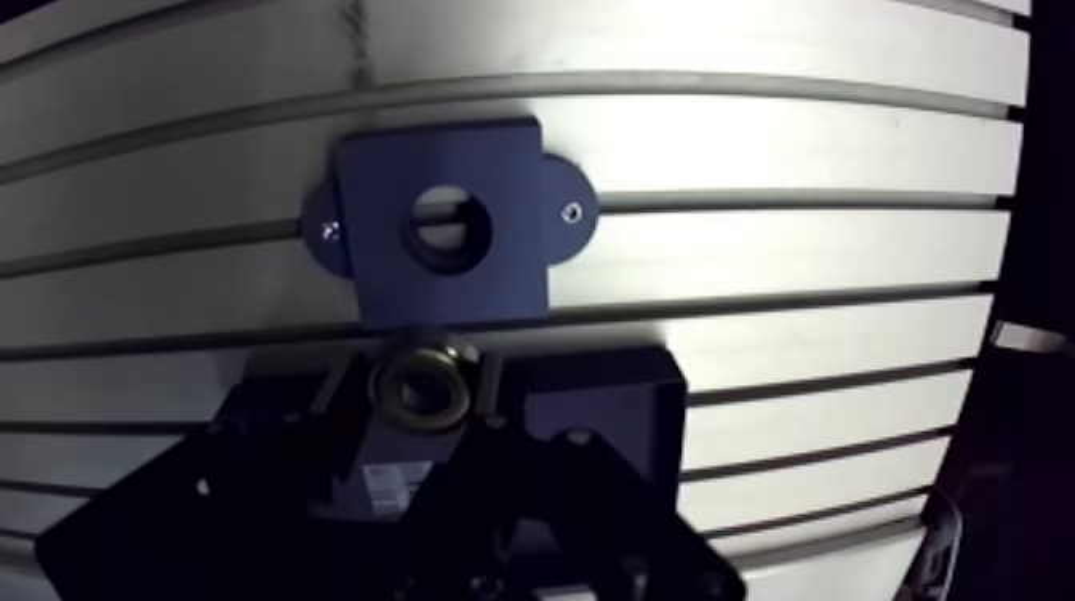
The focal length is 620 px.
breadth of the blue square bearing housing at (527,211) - 7.6 cm
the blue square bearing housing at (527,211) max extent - 11.8 cm
